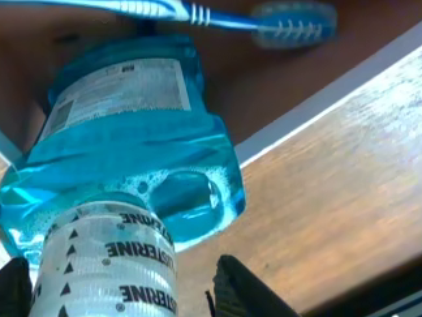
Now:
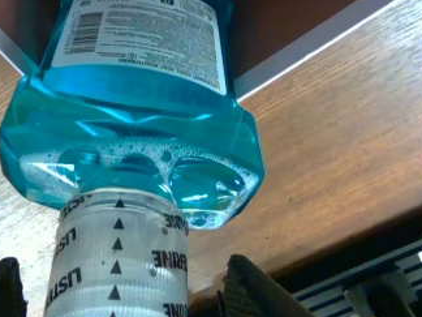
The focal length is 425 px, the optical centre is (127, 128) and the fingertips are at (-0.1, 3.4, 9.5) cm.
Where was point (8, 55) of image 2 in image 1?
out of view
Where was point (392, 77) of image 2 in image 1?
[352, 152]
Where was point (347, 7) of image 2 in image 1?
[311, 96]
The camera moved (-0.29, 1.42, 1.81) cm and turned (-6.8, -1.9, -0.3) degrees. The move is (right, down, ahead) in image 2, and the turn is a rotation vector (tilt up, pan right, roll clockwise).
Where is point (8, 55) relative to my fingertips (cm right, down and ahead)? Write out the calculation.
In image 1: out of view, so can't triangulate
Estimated depth ≈ 14.5 cm
Right of the camera = (x - centre x) × depth / focal length = (8 - 127) × 14.5 / 425 = -4.1 cm
Down from the camera = (y - centre y) × depth / focal length = (55 - 128) × 14.5 / 425 = -2.5 cm
Offset = (right, down, depth) - fingertips = (-4.1, -2.5, 14.5) - (-0.1, 3.4, 9.5) = (-4.0, -5.9, 5.0) cm
Would the fingertips close on that exact spot? no
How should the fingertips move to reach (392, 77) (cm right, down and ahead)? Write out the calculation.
In image 1: (352, 152)
Lens distortion: small
With the camera's turn undone = (352, 152) rotated by (6.8, 1.9, 0.3) degrees = (370, 103)
Disparity in y = 103 - 77 = 26 px
Pixels from centre = 103 - 128 = -25 px
Depth = (focal length × move down - pixels from centre × move ahead) / disparity = (425 × 1.42 - (-25) × 1.81) / 26 = (603.5 - (-45.25)) / 26 = 648.75 / 26 = 25.0 cm
Right of the camera ≈ 15.8 cm
Down from the camera ≈ -3.1 cm
Offset = (right, down, depth) - fingertips = (15.8, -3.1, 25.0) - (-0.1, 3.4, 9.5) = (15.9, -6.5, 15.5) cm
Would the fingertips close on that exact spot? no
